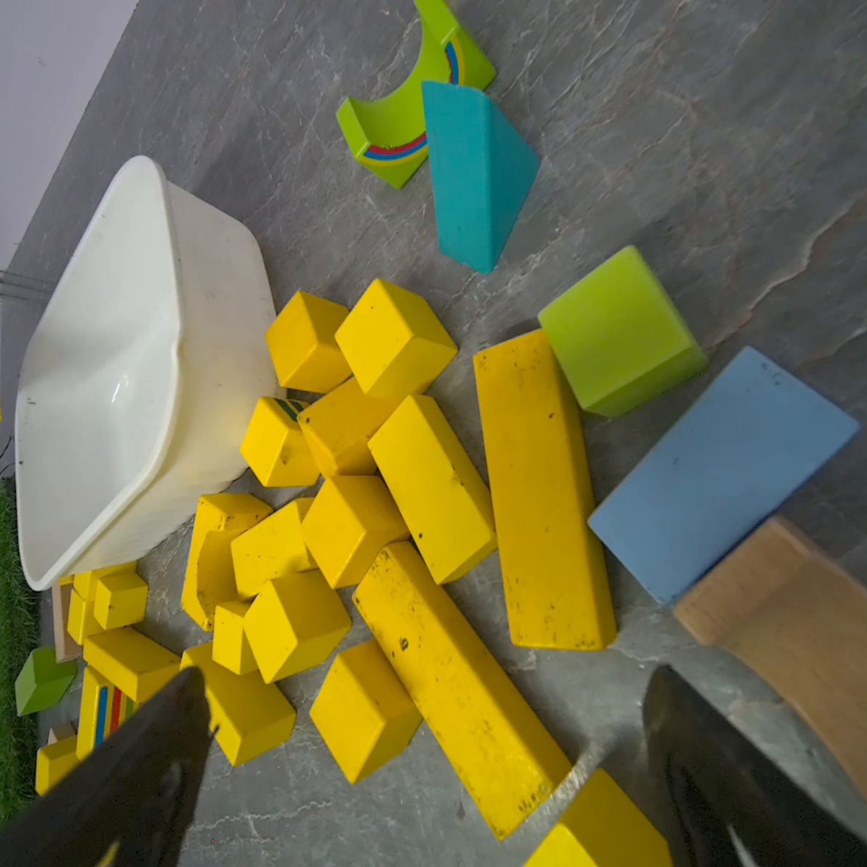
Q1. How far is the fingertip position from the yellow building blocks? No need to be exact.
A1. 87 millimeters.

